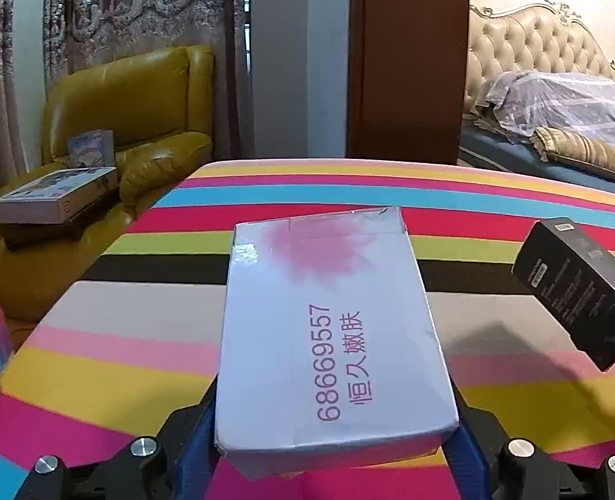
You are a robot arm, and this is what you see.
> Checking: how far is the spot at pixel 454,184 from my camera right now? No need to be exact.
44 centimetres.
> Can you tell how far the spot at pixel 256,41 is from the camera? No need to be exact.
134 centimetres.
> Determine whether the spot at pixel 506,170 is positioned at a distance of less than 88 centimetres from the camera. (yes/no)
No.
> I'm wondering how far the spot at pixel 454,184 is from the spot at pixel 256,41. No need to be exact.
128 centimetres.
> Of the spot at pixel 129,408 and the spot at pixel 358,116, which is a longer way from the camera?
The spot at pixel 358,116.
